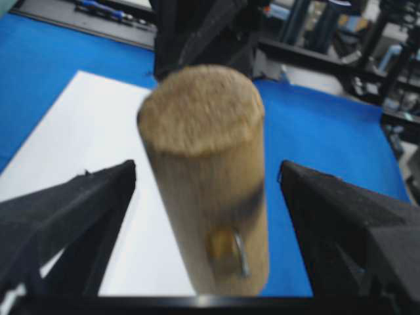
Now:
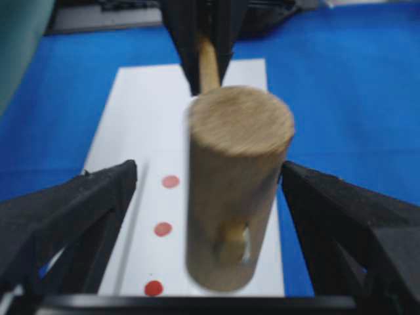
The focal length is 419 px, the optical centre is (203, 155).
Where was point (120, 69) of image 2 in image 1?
[79, 72]
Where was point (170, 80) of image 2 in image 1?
[127, 100]
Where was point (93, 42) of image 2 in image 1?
[58, 37]
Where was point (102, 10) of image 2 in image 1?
[75, 10]
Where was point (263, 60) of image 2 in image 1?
hidden
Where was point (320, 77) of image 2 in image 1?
[268, 144]
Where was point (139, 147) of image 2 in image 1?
[77, 157]
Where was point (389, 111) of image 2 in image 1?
hidden
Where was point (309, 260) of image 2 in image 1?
on the gripper
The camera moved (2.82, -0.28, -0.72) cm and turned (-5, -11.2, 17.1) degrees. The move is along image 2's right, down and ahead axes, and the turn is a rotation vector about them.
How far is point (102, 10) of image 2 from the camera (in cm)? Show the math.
In image 1: (75, 10)
Lens distortion: small
Corrected for the turn = (75, 10) rotated by (5, 11.2, -17.1) degrees = (116, 8)
Disparity in x = 116 - 102 = 14 px
Pixels from centre = 116 - 203 = -87 px
Depth = (focal length * move right - pixels from centre * move ahead) / disparity = (419 * 2.82 - (-87) * (-0.72)) / 14 = (1181.58 - 62.64) / 14 = 1118.94 / 14 = 79.9 cm
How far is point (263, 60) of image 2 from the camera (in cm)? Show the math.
In image 1: hidden, so can't triangulate
Depth by eye: about 61.0 cm
